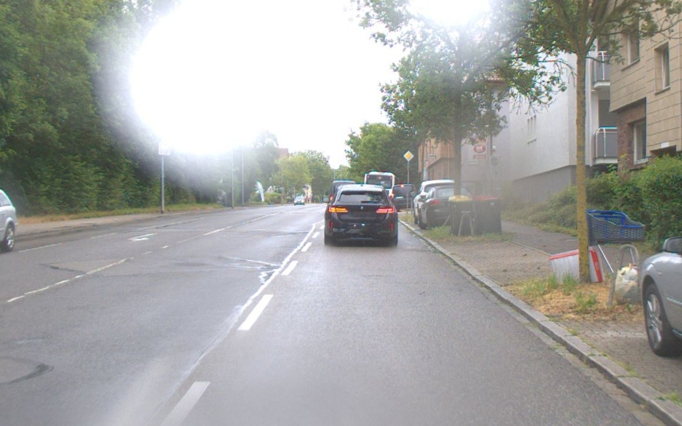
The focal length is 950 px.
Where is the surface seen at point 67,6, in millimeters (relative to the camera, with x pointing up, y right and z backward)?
(9764, -13496, -47147)

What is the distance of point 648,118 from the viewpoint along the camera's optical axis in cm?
2470

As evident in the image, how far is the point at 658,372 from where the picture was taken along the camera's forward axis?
302 inches

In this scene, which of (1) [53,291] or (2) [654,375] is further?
(1) [53,291]

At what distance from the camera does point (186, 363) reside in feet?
26.8

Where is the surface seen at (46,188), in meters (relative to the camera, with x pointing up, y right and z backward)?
(1.14, -14.33, -46.81)

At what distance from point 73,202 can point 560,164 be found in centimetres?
2580

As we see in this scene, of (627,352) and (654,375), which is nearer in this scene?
(654,375)

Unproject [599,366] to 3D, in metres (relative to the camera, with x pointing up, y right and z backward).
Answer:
(-1.26, 2.23, -8.17)

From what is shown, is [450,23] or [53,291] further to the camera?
[450,23]

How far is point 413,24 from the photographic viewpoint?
27.6 m

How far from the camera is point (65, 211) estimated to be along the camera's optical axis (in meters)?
48.4

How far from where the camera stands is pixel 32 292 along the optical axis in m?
13.6

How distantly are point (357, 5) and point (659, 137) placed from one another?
1061cm

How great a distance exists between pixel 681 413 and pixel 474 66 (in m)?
22.9

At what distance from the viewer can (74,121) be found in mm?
48421

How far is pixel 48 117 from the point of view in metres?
44.5

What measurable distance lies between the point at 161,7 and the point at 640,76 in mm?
49526

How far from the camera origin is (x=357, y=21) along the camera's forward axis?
98.0 ft

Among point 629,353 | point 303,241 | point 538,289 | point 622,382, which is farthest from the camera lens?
point 303,241

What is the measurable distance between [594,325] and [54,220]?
117 feet

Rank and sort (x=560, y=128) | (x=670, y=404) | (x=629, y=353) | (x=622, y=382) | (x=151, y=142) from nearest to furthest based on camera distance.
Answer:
(x=670, y=404)
(x=622, y=382)
(x=629, y=353)
(x=560, y=128)
(x=151, y=142)

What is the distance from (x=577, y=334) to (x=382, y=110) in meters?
33.8
